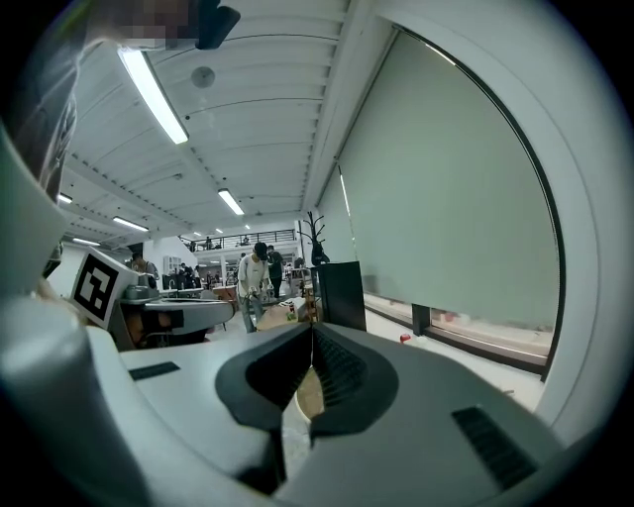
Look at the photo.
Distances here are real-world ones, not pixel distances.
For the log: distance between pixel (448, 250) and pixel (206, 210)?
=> 4.69 meters
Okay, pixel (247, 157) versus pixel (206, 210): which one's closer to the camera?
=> pixel (247, 157)
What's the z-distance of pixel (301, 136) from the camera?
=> 1.85 meters
